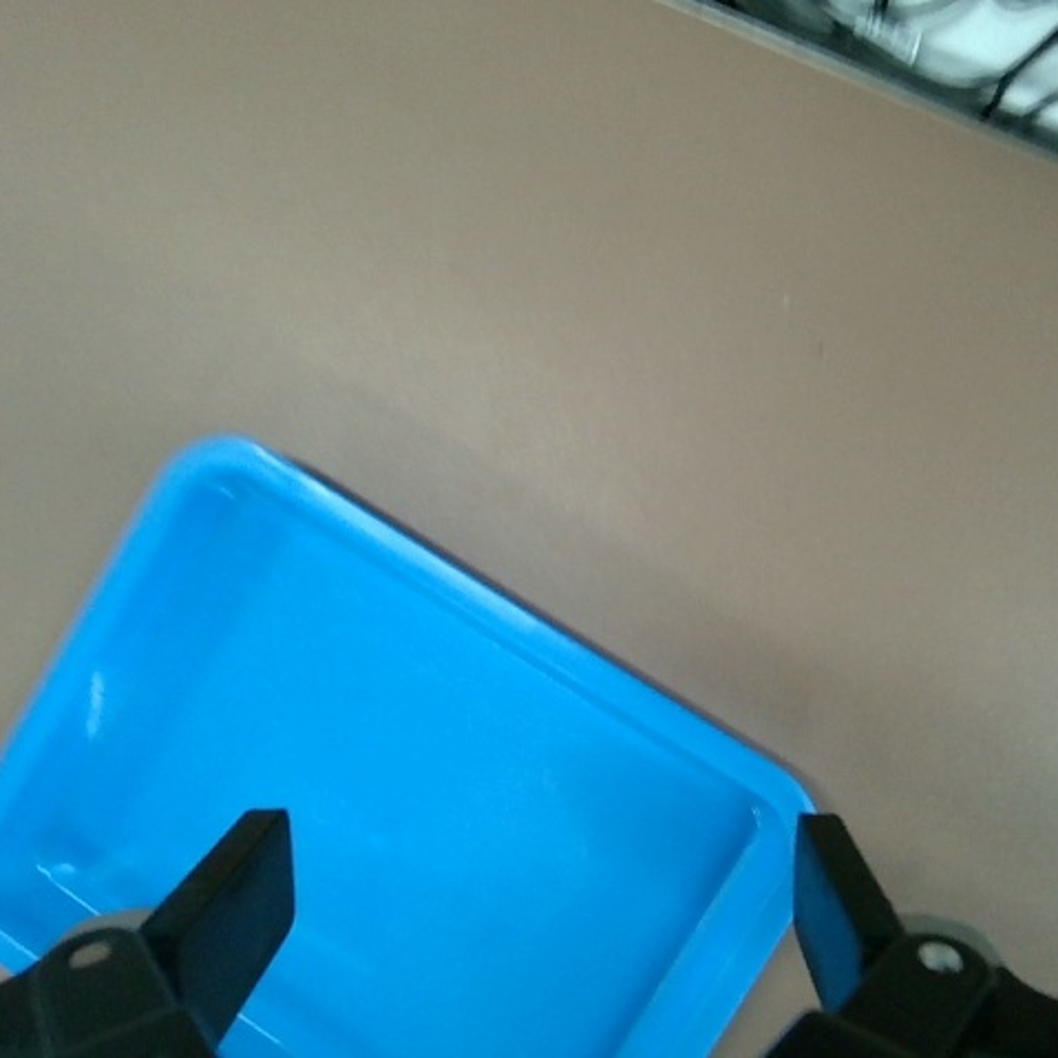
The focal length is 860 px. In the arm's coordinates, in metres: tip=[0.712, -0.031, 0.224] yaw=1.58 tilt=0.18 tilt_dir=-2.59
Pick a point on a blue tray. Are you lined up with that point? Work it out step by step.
Blue tray: pixel (542, 858)
Going straight down, the gripper lands at: (621, 707)
Offset right in the picture ≈ -0.038 m
Offset up in the picture ≈ -0.068 m
Picture right, in the arm's axes = (cos(yaw), sin(yaw)) = (cos(1.58), sin(1.58)) = (-0.009, 1.000)
Picture up, in the arm's axes = (-sin(yaw), cos(yaw)) = (-1.000, -0.009)
Move = offset right × picture right + offset up × picture up = -0.038 × (-0.009, 1.000) + (-0.068) × (-1.000, -0.009) = (0.068, -0.037) m
Target = tip + move = (0.712, -0.031) + (0.068, -0.037) = (0.780, -0.068) m
Distance to move = √(0.068² + (-0.037)²) = 0.077 m
Lined up (within 0.02 m)? 0.077 ≥ 0.02, so no
